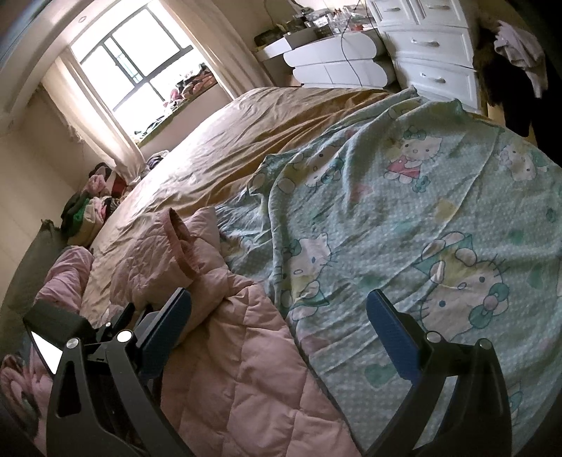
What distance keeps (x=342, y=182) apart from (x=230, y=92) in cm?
236.4

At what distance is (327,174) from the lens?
12.34 inches

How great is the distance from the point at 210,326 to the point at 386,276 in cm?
20.1

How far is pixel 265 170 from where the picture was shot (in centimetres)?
36.9

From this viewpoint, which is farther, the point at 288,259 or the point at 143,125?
the point at 143,125

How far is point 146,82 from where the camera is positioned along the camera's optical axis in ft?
6.769

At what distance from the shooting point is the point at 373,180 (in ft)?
0.871

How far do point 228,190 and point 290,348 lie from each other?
1.159ft

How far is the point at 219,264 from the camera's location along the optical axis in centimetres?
27.8

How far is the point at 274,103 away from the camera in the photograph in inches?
26.51

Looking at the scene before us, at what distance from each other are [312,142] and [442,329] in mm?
359

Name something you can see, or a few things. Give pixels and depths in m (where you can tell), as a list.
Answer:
- jacket (246, 351): 0.186 m
- cuff (182, 246)
- mint cartoon-cat sheet (404, 218): 0.212 m
- bright window (133, 59)
- tan bedspread (246, 133): 0.625 m

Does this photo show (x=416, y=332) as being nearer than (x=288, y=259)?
Yes

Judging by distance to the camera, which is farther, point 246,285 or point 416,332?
point 246,285

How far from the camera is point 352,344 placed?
6.38 inches

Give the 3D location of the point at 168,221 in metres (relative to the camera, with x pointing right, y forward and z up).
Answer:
(-0.147, 0.260, 0.012)

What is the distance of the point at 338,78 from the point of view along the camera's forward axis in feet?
3.939

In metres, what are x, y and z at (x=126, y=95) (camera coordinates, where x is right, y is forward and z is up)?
(-2.169, 2.008, 1.927)
